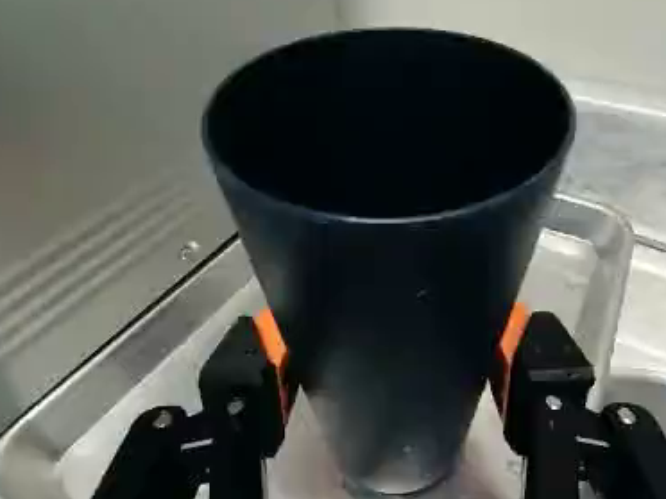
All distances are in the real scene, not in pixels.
point [49, 190]–point [231, 276] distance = 12.2 cm.
direct distance point [6, 120]–point [597, 464] = 23.0 cm.
nearer to lens (point [43, 440] / point [18, 174]) = Point [18, 174].
point [6, 120] z-depth = 17.5 cm.
point [49, 190] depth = 19.7 cm.
lens-to-point [231, 276] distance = 29.9 cm.
range to point [597, 464] = 10.9 cm.
viewer distance to point [572, 179] = 30.8 cm.
